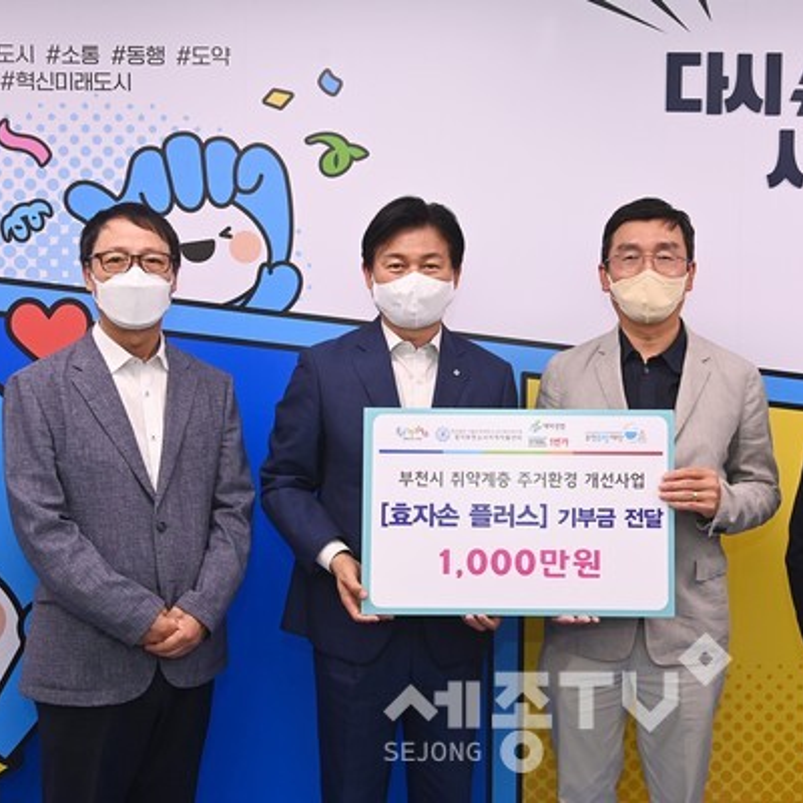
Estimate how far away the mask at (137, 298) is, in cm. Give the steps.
Edges: (93, 296), (171, 296)
Physical span ~ 14.3 cm
Span in the image = 171 - 93 = 78 px
Focal length ~ 1140 px
Depth = focal length * physical span / span in the image = 1140 * 14.3 / 78 = 209.0 cm
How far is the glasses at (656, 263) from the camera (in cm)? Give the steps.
Edges: (607, 263), (687, 261)
Physical span ~ 15.5 cm
Span in the image = sqrt((687 - 607)**2 + (263 - 261)**2) = 80 px
Depth = focal length * physical span / span in the image = 1140 * 15.5 / 80 = 220.9 cm
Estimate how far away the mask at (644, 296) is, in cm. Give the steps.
Edges: (609, 290), (685, 290)
Physical span ~ 14.6 cm
Span in the image = 685 - 609 = 76 px
Depth = focal length * physical span / span in the image = 1140 * 14.6 / 76 = 219.0 cm
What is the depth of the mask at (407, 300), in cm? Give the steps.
Edges: (371, 290), (455, 290)
Physical span ~ 15.9 cm
Span in the image = 455 - 371 = 84 px
Depth = focal length * physical span / span in the image = 1140 * 15.9 / 84 = 215.8 cm
